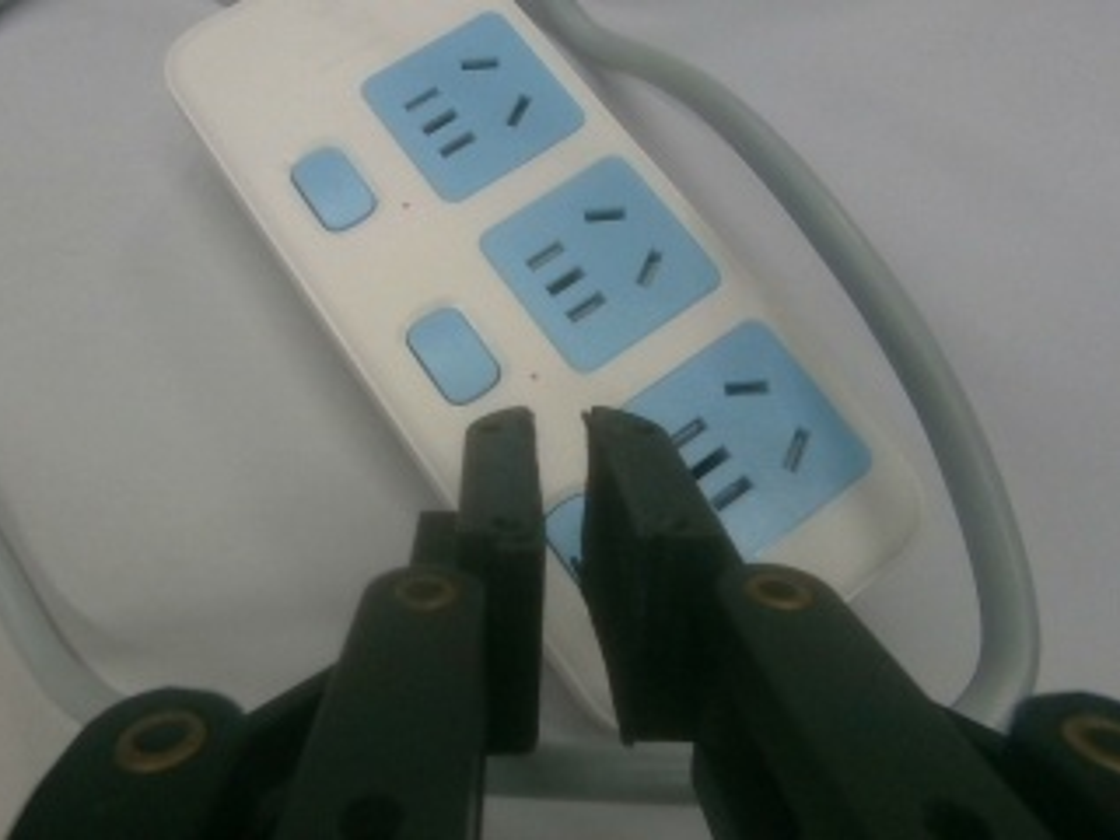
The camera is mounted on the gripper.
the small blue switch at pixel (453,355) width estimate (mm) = 11
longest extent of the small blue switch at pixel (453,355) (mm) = 18
